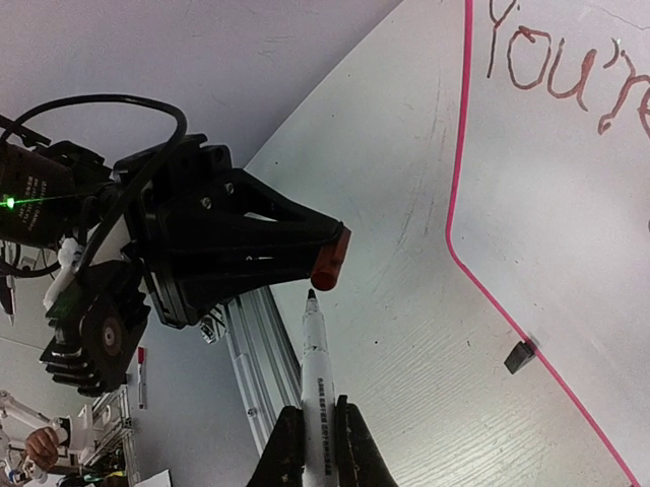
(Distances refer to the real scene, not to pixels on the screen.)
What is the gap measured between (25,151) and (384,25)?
0.597 m

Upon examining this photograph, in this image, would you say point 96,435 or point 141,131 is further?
point 96,435

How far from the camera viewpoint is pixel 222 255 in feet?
0.530

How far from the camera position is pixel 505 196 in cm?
21.1

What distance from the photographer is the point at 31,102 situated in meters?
0.429

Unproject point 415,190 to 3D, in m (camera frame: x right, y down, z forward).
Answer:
(0.111, -0.061, 0.387)

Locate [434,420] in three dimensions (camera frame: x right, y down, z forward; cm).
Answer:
(10.6, 16.2, 28.1)

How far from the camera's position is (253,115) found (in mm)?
620

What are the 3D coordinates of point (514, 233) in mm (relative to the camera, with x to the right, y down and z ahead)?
(134, -7, 215)

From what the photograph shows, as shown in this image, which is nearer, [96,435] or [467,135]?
[467,135]

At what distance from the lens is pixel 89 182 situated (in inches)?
7.70

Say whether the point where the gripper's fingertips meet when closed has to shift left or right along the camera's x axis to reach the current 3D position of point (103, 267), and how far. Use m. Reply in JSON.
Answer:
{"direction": "left", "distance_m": 0.092}

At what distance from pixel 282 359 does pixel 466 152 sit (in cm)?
32.1

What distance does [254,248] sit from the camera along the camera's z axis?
159 millimetres

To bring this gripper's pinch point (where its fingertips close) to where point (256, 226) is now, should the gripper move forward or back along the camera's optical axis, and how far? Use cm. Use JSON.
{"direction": "forward", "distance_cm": 6.4}

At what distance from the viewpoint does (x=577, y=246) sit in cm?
16.3

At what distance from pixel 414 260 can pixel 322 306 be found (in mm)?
130

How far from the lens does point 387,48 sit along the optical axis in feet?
1.680

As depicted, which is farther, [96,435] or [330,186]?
[96,435]

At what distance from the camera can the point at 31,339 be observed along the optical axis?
1.303 meters

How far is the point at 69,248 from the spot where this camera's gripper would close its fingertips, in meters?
0.125

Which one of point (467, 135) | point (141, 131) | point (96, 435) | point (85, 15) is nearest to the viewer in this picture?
point (467, 135)

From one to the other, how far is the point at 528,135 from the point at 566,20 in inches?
2.85

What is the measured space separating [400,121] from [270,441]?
0.440m

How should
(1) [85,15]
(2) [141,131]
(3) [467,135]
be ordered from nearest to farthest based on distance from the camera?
(3) [467,135] → (1) [85,15] → (2) [141,131]

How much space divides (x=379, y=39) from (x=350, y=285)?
436 mm

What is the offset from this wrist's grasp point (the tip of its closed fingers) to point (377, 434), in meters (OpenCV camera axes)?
(0.056, 0.140, 0.217)
